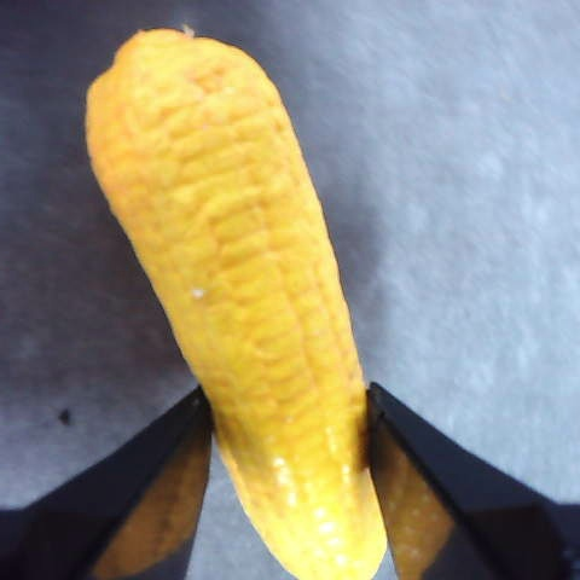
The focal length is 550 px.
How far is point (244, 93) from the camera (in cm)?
10.4
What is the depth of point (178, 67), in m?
0.10
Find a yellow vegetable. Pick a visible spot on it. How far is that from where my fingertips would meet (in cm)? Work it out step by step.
Where the fingertips would meet: at (288, 401), depth ~ 13.3 cm
Yellow vegetable: at (233, 242), depth ~ 10.6 cm
Ahead = object depth - fingertip depth = 10.6 - 13.3 = -2.7 cm
Right of the fingertips ~ -1.1 cm
Down from the fingertips ~ -3.6 cm
Distance = sqrt(ahead**2 + right**2 + down**2) = sqrt((-2.7)**2 + (-1.1)**2 + (-3.6)**2) = 4.6 cm
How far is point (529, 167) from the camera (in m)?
0.20
